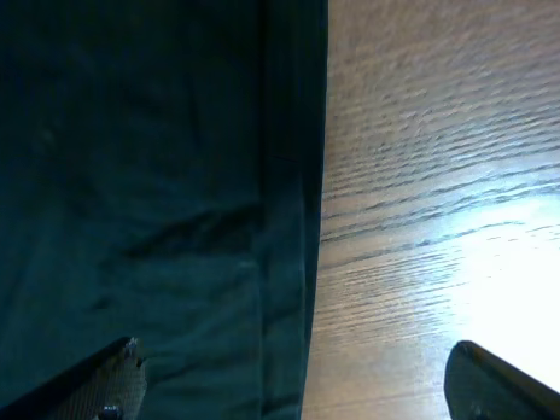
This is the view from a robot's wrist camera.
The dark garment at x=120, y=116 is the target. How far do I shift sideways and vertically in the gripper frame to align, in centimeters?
Left by 5.8 centimeters; up by 4.8 centimeters

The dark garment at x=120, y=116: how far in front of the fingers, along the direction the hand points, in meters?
0.058 meters

